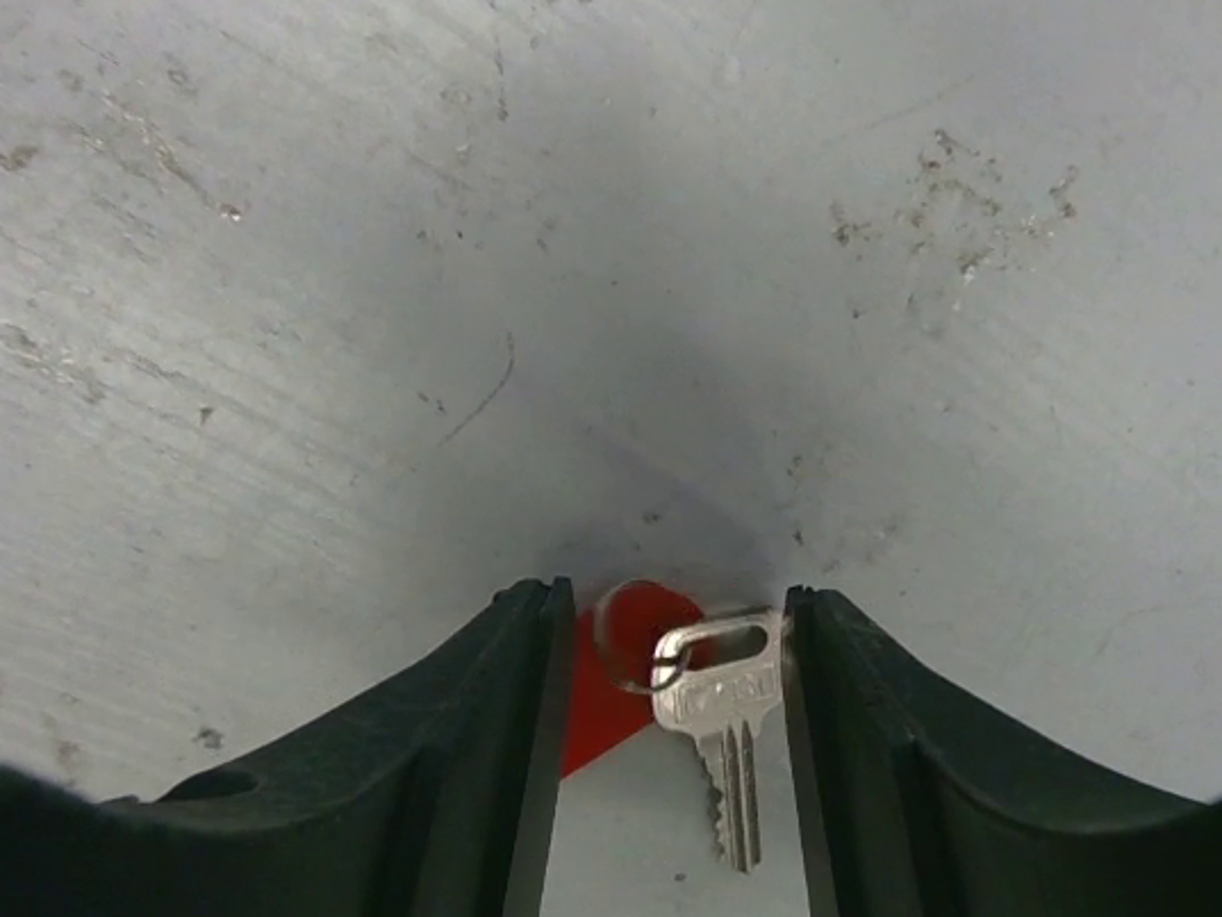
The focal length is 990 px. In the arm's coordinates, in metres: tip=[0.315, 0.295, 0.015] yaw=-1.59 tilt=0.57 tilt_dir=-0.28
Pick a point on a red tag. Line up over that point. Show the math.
Red tag: at (611, 715)
Where the gripper would land: (669, 584)
Offset right in the image ≈ -0.010 m
Offset up in the image ≈ -0.022 m
Image right, in the arm's axes = (cos(yaw), sin(yaw)) = (cos(-1.59), sin(-1.59)) = (-0.019, -1.000)
Image up, in the arm's axes = (-sin(yaw), cos(yaw)) = (1.000, -0.019)
Move = offset right × image right + offset up × image up = -0.010 × (-0.019, -1.000) + (-0.022) × (1.000, -0.019) = (-0.022, 0.010) m
New position = tip + move = (0.315, 0.295) + (-0.022, 0.010) = (0.293, 0.305) m
Distance to move = √((-0.022)² + 0.010²) = 0.024 m
Lined up to begin with (within 0.02 m)? 0.024 ≥ 0.02, so no
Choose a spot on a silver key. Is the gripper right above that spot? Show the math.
Silver key: at (711, 706)
Where the gripper would land: (669, 584)
Offset right in the image ≈ 0.006 m
Offset up in the image ≈ -0.021 m
Image right, in the arm's axes = (cos(yaw), sin(yaw)) = (cos(-1.59), sin(-1.59)) = (-0.019, -1.000)
Image up, in the arm's axes = (-sin(yaw), cos(yaw)) = (1.000, -0.019)
Move = offset right × image right + offset up × image up = 0.006 × (-0.019, -1.000) + (-0.021) × (1.000, -0.019) = (-0.021, -0.006) m
New position = tip + move = (0.315, 0.295) + (-0.021, -0.006) = (0.294, 0.289) m
Distance to move = √((-0.021)² + (-0.006)²) = 0.022 m
Lined up (within 0.02 m)? 0.022 ≥ 0.02, so no
